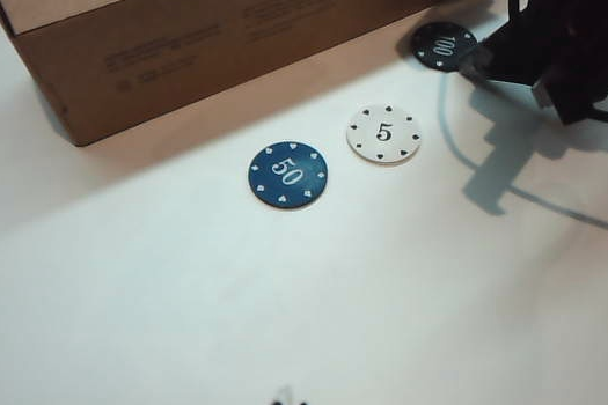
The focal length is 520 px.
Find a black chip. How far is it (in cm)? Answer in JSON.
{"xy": [440, 44], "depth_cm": 30.5}
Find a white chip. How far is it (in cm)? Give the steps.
Pixel: (383, 134)
Edges: (346, 134), (419, 134)
Apparent size = 419 - 346 = 73 px
Actual size ≈ 3.7 cm
Depth = focal length × actual size / apparent size = 520 × 3.7 / 73 = 26.4 cm
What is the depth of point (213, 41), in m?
0.255
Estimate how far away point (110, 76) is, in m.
0.239
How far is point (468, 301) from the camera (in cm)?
22.4
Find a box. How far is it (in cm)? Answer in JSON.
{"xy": [129, 28], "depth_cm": 22.6}
